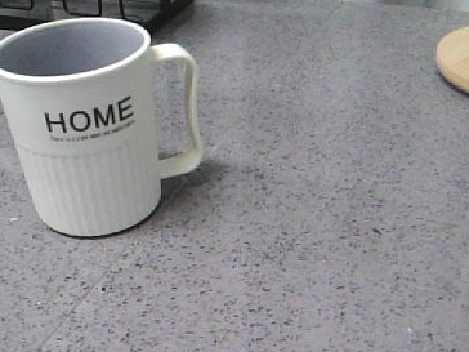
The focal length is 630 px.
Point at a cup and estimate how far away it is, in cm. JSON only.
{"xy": [74, 78], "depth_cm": 28.0}
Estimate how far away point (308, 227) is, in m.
0.350
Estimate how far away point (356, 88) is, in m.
0.478
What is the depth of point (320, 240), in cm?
34.0
